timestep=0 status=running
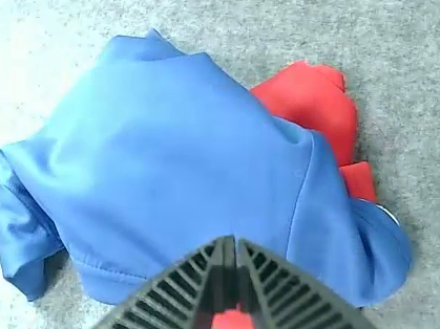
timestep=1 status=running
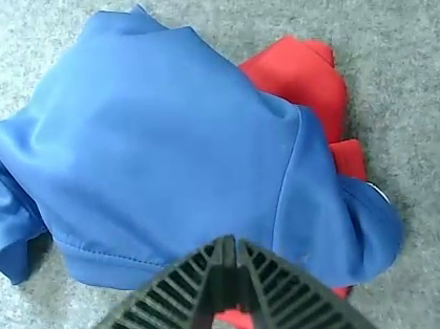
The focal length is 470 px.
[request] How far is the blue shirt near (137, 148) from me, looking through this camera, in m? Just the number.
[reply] 0.266
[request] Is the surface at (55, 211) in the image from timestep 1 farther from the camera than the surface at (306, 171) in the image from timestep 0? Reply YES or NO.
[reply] YES
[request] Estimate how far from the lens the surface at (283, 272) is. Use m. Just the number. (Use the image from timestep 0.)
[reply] 0.111
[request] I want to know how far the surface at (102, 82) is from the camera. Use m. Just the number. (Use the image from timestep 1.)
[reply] 0.283
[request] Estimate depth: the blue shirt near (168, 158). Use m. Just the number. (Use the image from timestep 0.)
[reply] 0.271
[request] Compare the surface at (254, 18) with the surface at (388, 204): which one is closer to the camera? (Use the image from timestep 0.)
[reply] surface at (388, 204)
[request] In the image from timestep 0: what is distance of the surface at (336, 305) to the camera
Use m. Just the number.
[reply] 0.097
